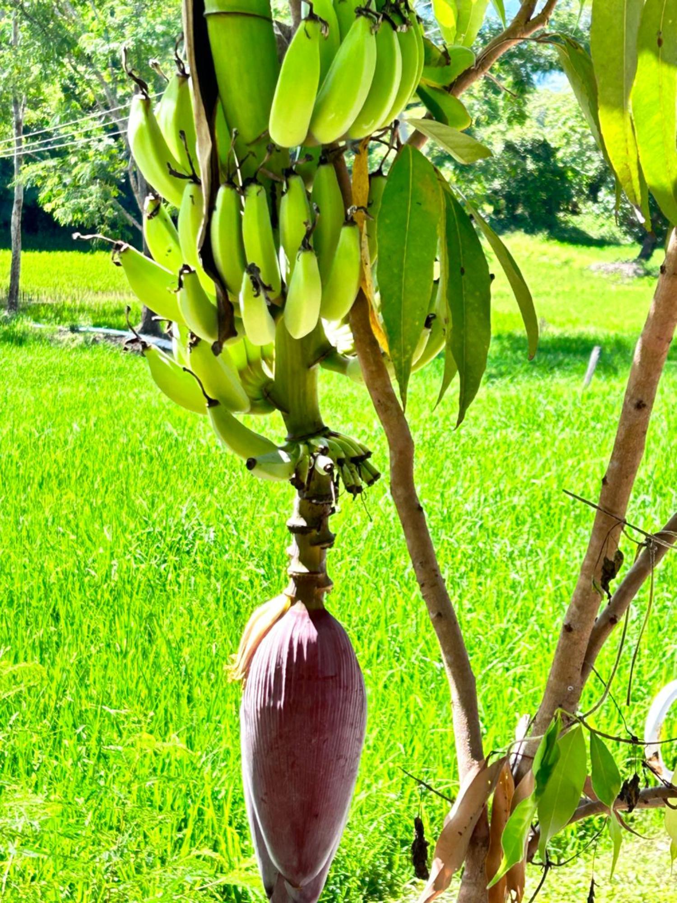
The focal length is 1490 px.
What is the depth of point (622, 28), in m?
1.14
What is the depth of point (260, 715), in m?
1.24
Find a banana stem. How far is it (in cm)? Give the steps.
Position in the image: (312, 536)
Edges: (305, 605), (319, 455)
Size in pixels = √((319 - 305)² + (605 - 455)²) = 151 px
Actual size ≈ 12.8 cm
Distance from the camera = focal length × actual size / size in pixels = 1490 × 12.8 / 151 = 126.3 cm
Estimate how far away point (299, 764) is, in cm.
123.0
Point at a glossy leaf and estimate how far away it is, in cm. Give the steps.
Position in the image: (407, 254)
Edges: (403, 402), (412, 148)
Size in pixels = √((412 - 403)² + (402 - 148)²) = 254 px
Actual size ≈ 19.9 cm
Distance from the camera = focal length × actual size / size in pixels = 1490 × 19.9 / 254 = 116.7 cm
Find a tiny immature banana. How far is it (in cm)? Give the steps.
Position in the image: (298, 84)
Edges: (282, 146), (314, 13)
Size in pixels = √((314 - 282)² + (146 - 13)²) = 137 px
Actual size ≈ 10.3 cm
Distance from the camera = focal length × actual size / size in pixels = 1490 × 10.3 / 137 = 112.0 cm
